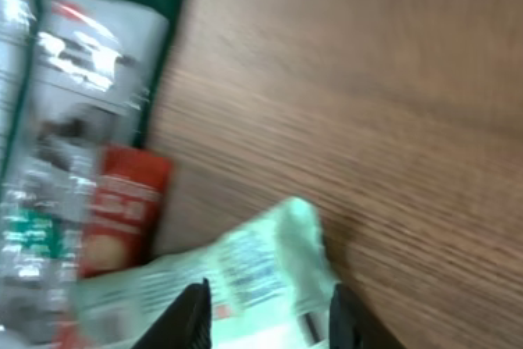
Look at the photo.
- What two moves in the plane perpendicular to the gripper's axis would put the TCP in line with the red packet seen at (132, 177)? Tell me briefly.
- The gripper should go 0.064 m left and 0.032 m down.
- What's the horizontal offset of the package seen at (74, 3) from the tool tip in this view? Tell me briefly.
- It comes to 0.100 m left.
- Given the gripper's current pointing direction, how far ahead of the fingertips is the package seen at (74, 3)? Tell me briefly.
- Approx. 0.163 m.
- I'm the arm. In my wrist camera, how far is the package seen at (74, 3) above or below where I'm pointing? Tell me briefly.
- It's 0.039 m up.
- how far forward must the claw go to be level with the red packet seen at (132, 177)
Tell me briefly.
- The red packet seen at (132, 177): 0.111 m.
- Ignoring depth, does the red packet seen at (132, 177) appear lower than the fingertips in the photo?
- No.
